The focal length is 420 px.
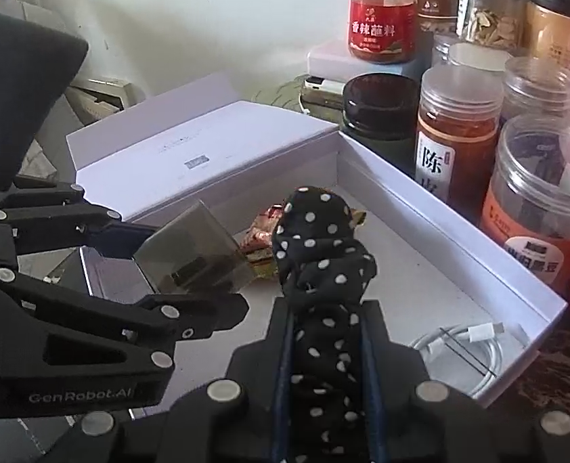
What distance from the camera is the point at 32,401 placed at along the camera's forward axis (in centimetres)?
9.6

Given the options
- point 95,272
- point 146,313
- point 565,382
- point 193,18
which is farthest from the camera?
point 193,18

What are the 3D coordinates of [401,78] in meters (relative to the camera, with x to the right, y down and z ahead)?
(0.105, -0.139, 0.349)

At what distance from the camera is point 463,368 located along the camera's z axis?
0.234 metres

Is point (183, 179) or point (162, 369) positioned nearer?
point (162, 369)

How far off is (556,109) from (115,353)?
290mm

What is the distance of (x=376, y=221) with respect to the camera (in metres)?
0.333

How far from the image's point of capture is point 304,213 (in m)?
0.132

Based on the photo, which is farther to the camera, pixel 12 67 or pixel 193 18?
pixel 193 18

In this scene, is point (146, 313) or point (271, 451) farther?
point (146, 313)

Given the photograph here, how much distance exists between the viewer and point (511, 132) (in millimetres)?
227

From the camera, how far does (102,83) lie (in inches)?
34.52

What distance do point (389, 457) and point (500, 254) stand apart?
0.668ft

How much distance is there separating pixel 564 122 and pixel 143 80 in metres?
0.777

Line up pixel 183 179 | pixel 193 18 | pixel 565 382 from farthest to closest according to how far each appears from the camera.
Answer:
pixel 193 18 → pixel 183 179 → pixel 565 382

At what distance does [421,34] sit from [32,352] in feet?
1.356

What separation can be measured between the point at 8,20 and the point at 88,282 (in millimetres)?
215

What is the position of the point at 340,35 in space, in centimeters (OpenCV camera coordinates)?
(6.6, -24.2, 47.1)

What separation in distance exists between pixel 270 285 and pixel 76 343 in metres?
0.196

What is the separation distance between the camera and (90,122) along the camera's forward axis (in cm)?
95.5

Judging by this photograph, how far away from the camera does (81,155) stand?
461 mm

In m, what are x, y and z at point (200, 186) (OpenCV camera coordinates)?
(-0.062, -0.032, 0.301)

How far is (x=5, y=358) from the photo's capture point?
0.091 meters
